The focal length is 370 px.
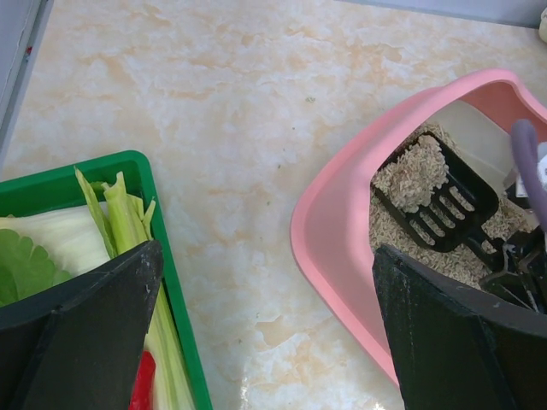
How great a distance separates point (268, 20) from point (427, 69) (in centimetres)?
23.0

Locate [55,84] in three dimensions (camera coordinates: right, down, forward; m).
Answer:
(-0.270, -0.148, 0.445)

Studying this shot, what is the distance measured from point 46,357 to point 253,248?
0.343m

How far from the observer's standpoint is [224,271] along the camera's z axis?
0.403m

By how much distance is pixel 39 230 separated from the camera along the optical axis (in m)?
0.317

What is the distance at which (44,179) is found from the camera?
34.8 centimetres

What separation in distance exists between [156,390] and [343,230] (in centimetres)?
20.3

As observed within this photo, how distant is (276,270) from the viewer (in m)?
0.410

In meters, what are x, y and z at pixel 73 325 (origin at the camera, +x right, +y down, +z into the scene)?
(-0.045, 0.027, 0.082)

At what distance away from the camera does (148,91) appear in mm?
456

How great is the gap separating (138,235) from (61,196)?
0.358ft

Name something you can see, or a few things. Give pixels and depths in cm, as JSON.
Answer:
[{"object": "tray", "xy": [25, 183], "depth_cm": 34.4}]

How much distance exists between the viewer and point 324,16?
1.709ft

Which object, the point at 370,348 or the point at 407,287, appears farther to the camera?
the point at 370,348

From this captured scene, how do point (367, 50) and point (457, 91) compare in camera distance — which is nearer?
point (457, 91)

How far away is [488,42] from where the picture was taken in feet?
1.772

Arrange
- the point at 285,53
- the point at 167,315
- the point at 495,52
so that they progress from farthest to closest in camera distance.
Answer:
the point at 495,52 → the point at 285,53 → the point at 167,315

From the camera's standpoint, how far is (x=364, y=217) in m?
0.272
